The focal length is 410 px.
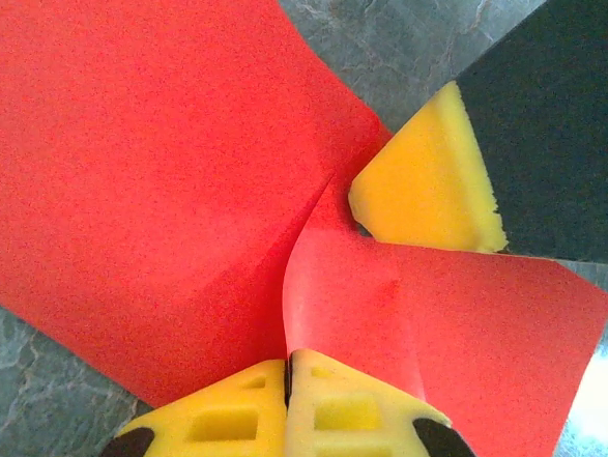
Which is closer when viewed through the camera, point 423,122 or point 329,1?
point 423,122

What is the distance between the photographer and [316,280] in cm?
10.2

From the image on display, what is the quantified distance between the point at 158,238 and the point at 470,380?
0.099 m

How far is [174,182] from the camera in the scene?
88mm

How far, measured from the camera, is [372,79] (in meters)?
0.123

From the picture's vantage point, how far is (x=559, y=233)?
7.3cm

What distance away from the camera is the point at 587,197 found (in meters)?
0.072

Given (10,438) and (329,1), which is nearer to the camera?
(10,438)

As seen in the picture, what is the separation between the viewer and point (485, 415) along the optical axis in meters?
0.125

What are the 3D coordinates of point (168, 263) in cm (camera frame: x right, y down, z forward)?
(-2.9, 0.7, 8.5)

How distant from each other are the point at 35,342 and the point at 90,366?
1.1 centimetres

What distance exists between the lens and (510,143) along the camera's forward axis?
3.01 inches

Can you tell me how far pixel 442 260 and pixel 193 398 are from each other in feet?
0.275

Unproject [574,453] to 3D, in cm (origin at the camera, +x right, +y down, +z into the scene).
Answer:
(9.2, 7.6, 14.1)

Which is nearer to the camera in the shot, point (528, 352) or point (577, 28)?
point (577, 28)

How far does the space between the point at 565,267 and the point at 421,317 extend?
0.239 ft

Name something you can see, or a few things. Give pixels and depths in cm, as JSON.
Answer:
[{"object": "sheet", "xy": [119, 162], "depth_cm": 8.3}]

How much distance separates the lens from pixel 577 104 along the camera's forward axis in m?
0.072
